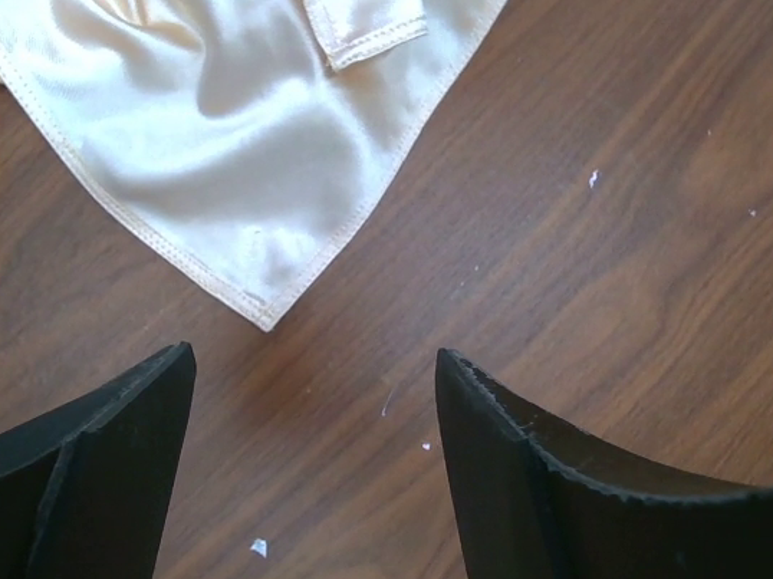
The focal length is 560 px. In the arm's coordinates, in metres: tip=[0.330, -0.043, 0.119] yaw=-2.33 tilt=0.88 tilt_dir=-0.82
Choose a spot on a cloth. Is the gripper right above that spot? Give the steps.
Cloth: pixel (237, 81)
Where the gripper would land: (304, 332)
Gap right in the image ≈ -0.030 m
Gap up in the image ≈ 0.108 m
Image right, in the arm's axes = (cos(yaw), sin(yaw)) = (cos(-2.33), sin(-2.33)) = (-0.688, -0.725)
Image up, in the arm's axes = (-sin(yaw), cos(yaw)) = (0.725, -0.688)
Move = gap right * image right + gap up * image up = -0.030 * (-0.688, -0.725) + 0.108 * (0.725, -0.688) = (0.099, -0.053) m
Target = tip + move = (0.330, -0.043) + (0.099, -0.053) = (0.429, -0.096) m
Length of the move = sqrt(0.099^2 + (-0.053)^2) = 0.112 m
Lined up (within 0.02 m)? 0.112 >= 0.02, so no
